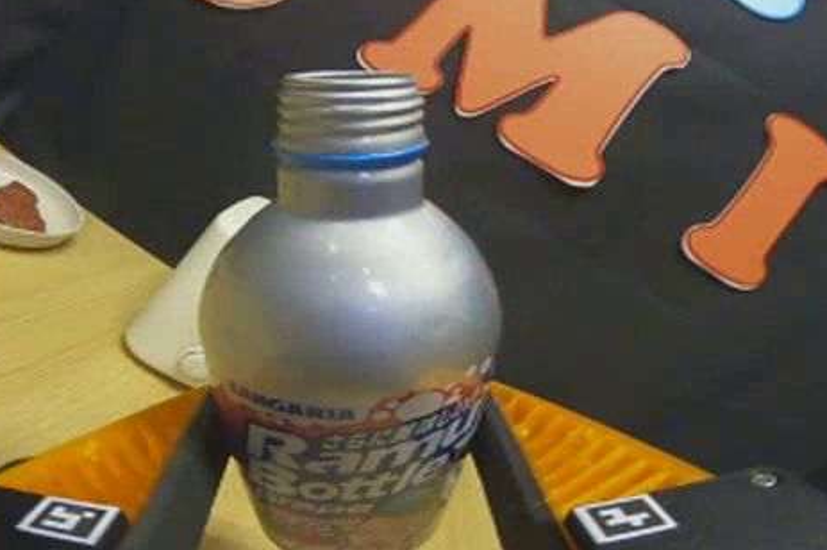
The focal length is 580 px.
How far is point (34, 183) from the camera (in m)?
0.56
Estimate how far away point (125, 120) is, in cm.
72.5
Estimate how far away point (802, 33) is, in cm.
57.2
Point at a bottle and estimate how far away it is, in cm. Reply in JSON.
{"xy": [347, 299], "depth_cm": 10.2}
